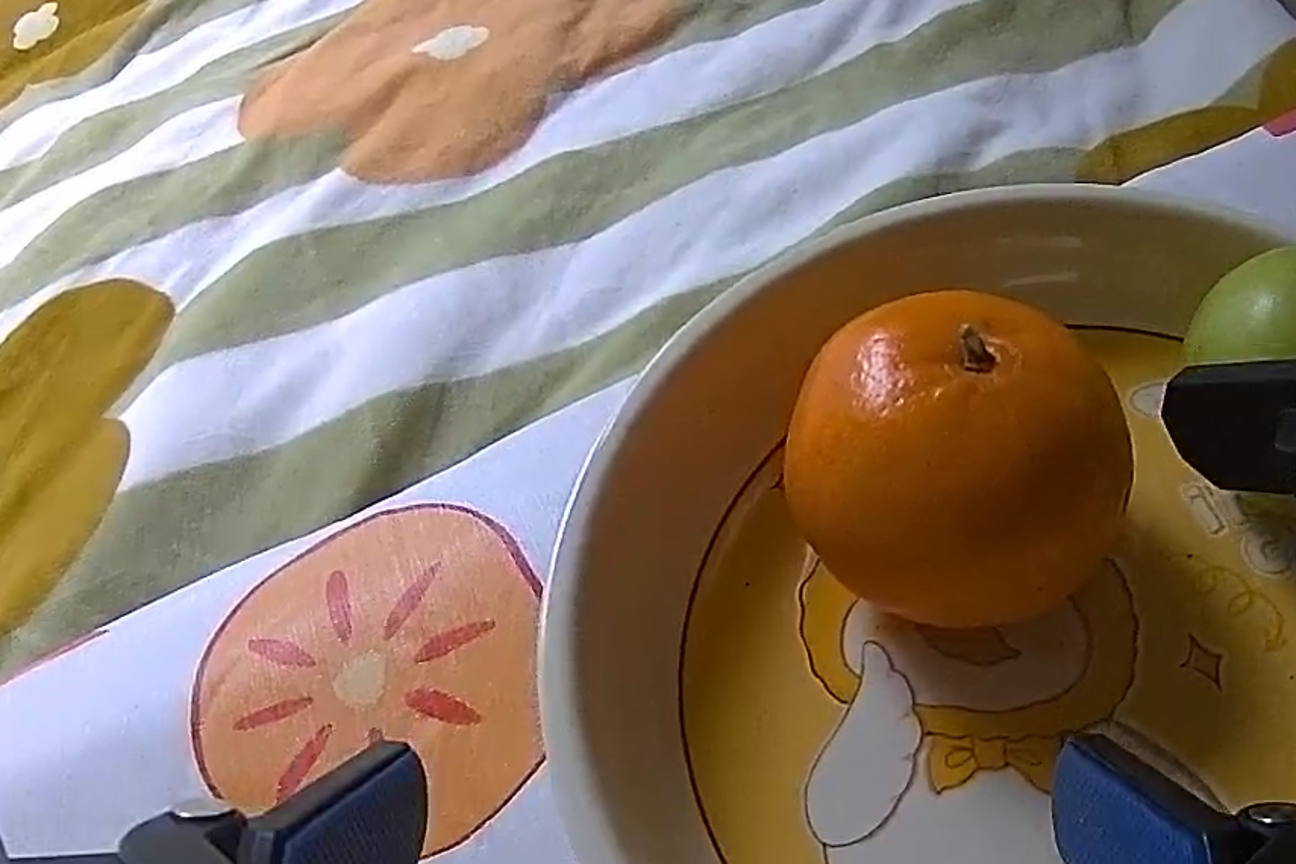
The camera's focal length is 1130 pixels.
1. Of the two sideways gaps around the large round orange at pixel (955, 450), is the gap to the left border the smaller one? Answer in JSON.
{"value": "no"}
2. Which side edge, right or left, could the large round orange at pixel (955, 450) reach with the shorter sideways trip? Answer in JSON.
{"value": "right"}
